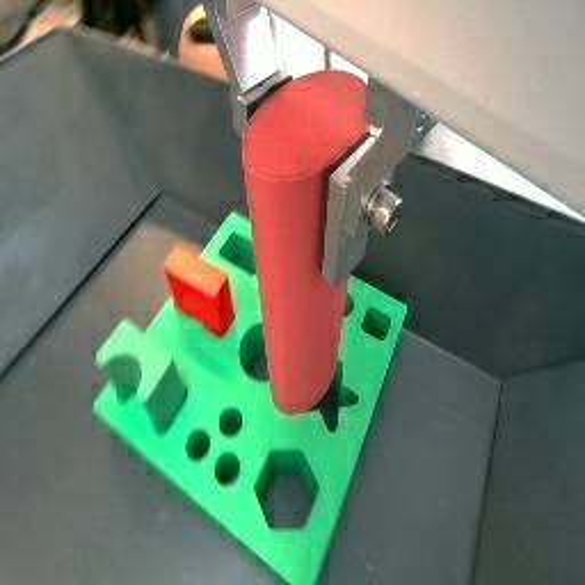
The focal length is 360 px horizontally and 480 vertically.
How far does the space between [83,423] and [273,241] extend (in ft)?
1.107

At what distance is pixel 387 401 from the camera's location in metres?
0.384

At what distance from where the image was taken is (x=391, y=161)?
4.38 inches

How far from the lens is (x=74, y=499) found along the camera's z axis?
0.340m

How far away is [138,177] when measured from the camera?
1.714ft

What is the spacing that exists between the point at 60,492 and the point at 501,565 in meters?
0.402

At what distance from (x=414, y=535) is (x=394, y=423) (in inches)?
3.17

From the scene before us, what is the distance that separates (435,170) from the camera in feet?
1.099

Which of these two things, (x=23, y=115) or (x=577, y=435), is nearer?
(x=577, y=435)

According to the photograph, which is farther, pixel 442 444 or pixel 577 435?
pixel 442 444

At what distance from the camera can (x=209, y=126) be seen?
44.9cm

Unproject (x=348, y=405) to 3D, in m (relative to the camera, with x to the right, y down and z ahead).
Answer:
(0.061, 0.083, 0.348)

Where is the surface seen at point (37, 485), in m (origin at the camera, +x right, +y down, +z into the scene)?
(-0.244, 0.142, 0.347)

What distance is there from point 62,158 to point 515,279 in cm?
54.2

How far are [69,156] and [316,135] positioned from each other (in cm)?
46.2

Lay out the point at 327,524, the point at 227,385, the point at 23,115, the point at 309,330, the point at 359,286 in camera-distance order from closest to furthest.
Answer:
the point at 309,330 → the point at 327,524 → the point at 227,385 → the point at 359,286 → the point at 23,115

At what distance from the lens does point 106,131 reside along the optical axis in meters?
0.502

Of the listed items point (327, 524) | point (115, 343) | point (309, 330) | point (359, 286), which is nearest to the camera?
point (309, 330)

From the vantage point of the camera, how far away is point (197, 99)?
17.31 inches

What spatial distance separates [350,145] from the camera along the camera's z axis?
12.4cm

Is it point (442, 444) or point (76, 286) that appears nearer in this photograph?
point (442, 444)

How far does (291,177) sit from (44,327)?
0.435 metres

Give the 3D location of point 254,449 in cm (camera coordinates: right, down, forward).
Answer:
(-2.7, 10.3, 31.2)
